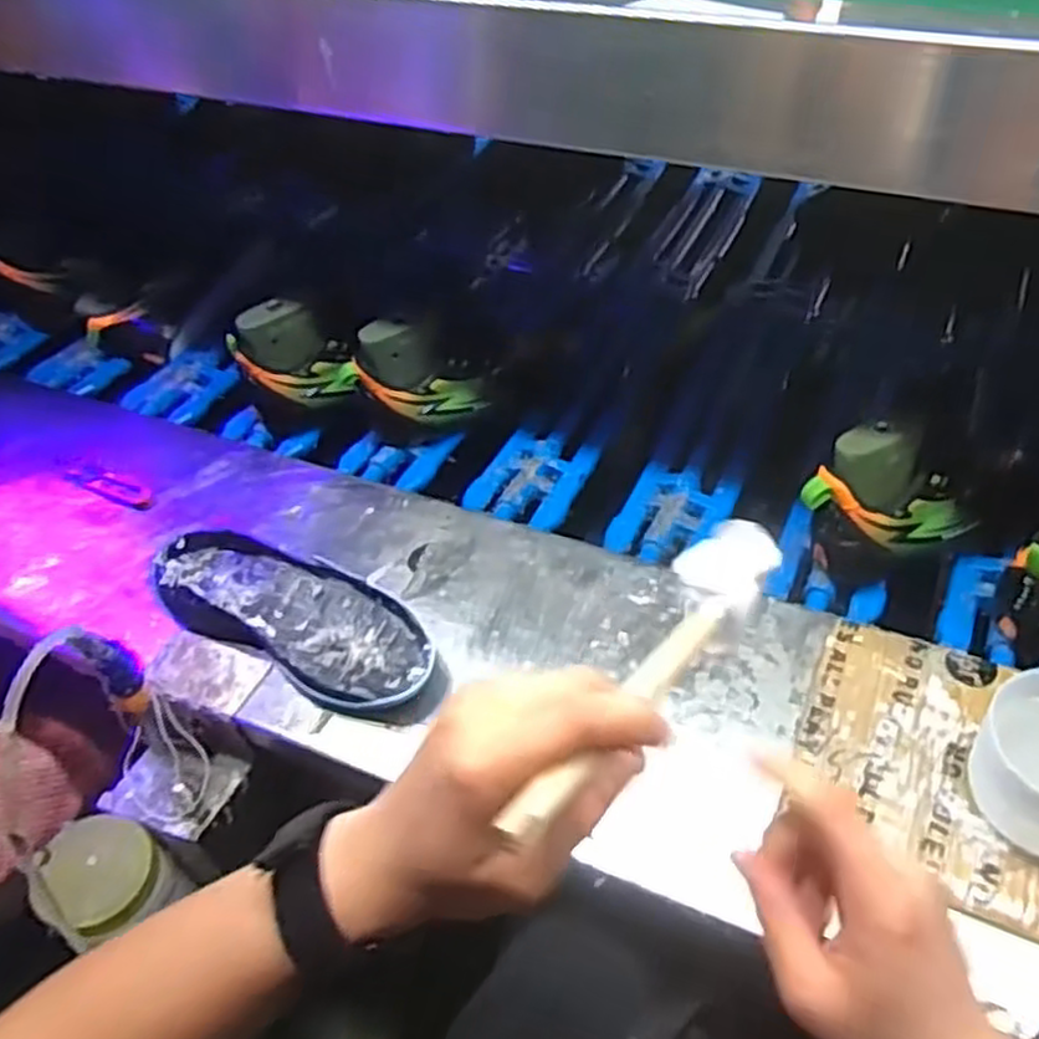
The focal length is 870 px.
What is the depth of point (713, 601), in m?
0.30
